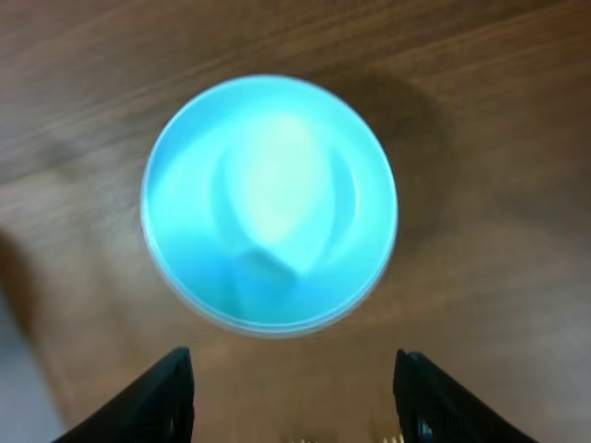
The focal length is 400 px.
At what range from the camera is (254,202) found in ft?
0.777

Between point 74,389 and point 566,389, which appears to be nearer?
point 566,389

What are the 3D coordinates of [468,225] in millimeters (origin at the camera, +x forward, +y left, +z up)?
(225, -98, -2)

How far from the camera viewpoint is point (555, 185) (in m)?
0.214

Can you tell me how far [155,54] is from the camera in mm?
231

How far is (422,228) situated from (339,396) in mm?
121

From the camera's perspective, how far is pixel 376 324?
243mm

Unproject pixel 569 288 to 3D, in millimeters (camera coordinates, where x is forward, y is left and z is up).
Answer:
(223, -156, -38)

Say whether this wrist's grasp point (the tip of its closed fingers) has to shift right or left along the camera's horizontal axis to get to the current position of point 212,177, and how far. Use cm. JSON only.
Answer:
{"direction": "left", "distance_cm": 5.0}

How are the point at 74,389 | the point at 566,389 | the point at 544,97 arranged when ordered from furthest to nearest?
the point at 74,389 → the point at 566,389 → the point at 544,97

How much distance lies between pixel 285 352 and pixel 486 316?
125mm

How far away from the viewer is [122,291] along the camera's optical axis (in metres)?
0.264

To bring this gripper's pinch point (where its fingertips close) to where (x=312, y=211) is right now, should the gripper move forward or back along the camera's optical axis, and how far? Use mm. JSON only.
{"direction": "forward", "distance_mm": 139}

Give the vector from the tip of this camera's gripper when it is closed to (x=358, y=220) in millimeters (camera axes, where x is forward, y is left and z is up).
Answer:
(133, -34, 35)

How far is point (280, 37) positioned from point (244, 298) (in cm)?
14.8

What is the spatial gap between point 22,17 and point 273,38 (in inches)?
6.02

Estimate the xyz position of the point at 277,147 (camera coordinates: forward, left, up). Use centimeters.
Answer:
(22.9, 1.0, 4.3)

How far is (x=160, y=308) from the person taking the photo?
26.2 cm

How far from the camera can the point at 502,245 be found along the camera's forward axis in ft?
0.734

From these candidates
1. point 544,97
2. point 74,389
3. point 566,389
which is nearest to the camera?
point 544,97

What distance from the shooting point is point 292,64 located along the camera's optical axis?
8.74 inches

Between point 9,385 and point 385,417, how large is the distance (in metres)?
0.268

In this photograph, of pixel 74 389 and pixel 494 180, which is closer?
pixel 494 180

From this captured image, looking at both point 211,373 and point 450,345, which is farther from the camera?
point 211,373

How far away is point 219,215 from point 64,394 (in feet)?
0.592

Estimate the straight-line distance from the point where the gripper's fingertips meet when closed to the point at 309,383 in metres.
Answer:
0.177

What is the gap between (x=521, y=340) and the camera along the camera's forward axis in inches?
9.14
